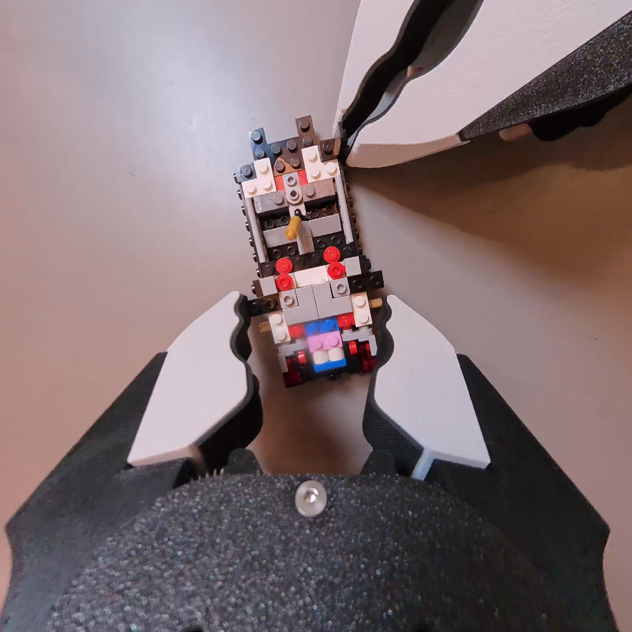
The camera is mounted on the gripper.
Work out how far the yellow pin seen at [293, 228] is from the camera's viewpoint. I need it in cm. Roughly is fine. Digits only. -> 12
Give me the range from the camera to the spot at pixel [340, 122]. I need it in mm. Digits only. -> 117
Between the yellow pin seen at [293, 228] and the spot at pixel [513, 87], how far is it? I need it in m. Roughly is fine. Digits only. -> 0.08
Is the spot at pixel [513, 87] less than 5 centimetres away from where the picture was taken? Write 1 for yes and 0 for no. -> 0
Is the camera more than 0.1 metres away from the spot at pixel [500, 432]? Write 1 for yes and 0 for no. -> 0
